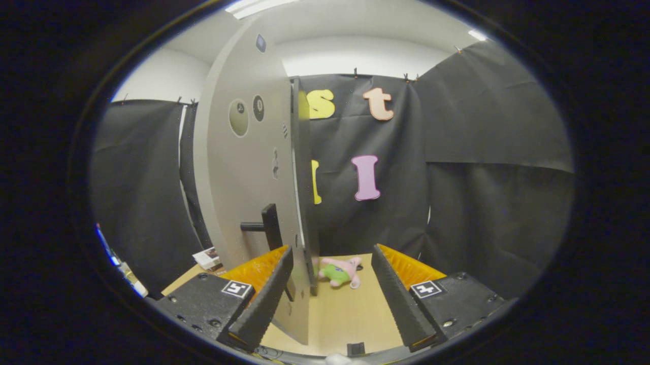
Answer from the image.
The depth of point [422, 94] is seventy-eight centimetres.
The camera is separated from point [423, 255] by ninety-two centimetres.
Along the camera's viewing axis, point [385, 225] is ninety-eight centimetres out.
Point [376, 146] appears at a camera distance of ninety-two centimetres.
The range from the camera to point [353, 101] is ninety centimetres.
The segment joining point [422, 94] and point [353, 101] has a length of forty-eight centimetres.
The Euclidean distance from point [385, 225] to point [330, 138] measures seventy-one centimetres.
